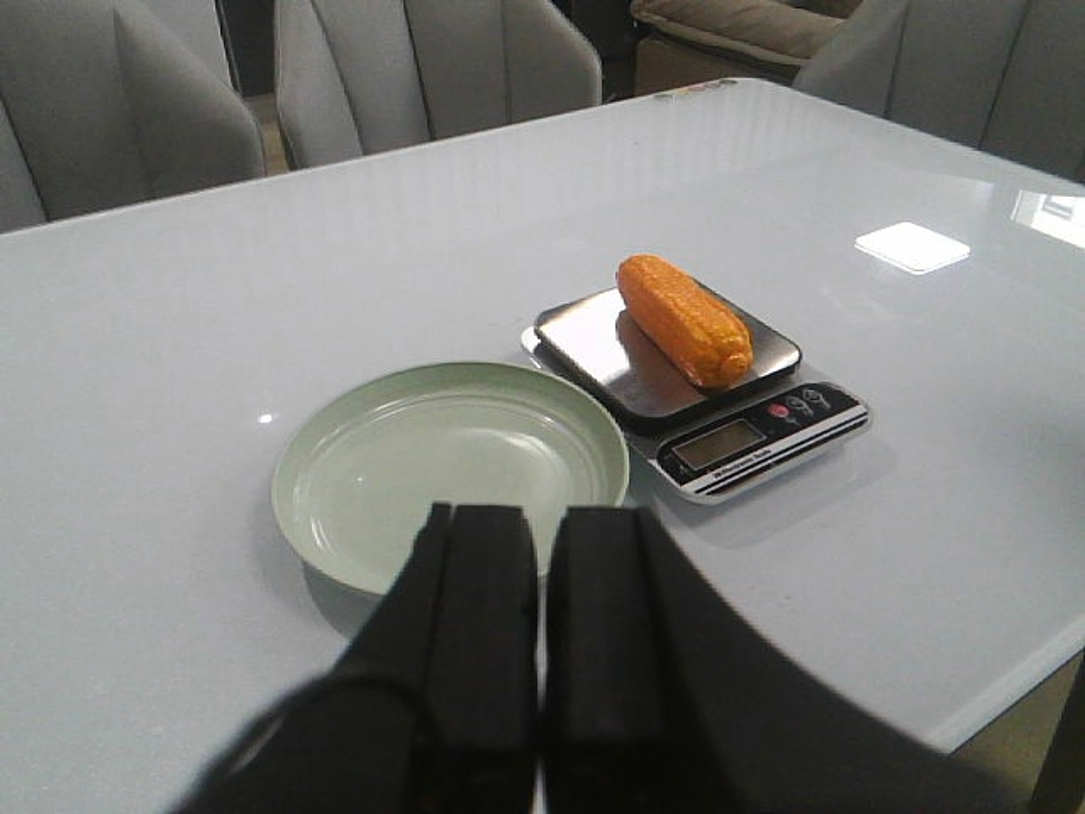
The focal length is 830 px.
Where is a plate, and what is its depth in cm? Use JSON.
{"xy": [458, 431], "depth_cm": 52.3}
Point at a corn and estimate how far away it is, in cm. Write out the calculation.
Pixel: (690, 326)
Edge pixels: (657, 344), (710, 291)
Size in pixels = √((710 − 657)² + (344 − 291)²) = 75 px
Actual size ≈ 4.7 cm
Depth = focal length × actual size / size in pixels = 830 × 4.7 / 75 = 52.0 cm
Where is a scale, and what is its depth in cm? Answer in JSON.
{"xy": [714, 441], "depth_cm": 48.7}
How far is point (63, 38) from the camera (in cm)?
99.4
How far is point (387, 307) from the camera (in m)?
0.665
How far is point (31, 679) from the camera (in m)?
0.393
